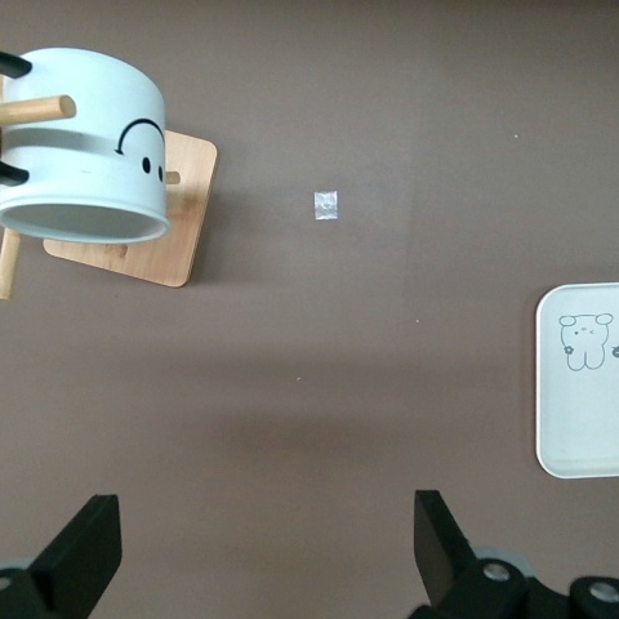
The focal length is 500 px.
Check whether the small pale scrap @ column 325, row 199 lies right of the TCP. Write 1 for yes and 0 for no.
1
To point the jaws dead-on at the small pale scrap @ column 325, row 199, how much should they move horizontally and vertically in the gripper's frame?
0.035 metres right, then 0.154 metres up.
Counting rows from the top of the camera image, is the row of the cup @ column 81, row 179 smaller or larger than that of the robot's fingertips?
Smaller.
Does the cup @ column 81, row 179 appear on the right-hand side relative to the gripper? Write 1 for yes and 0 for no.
0
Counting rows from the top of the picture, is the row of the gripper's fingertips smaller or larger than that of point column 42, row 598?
Smaller.
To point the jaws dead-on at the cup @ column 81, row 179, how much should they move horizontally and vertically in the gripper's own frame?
0.101 metres left, then 0.123 metres up.
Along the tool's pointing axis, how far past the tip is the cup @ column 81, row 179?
0.099 metres.
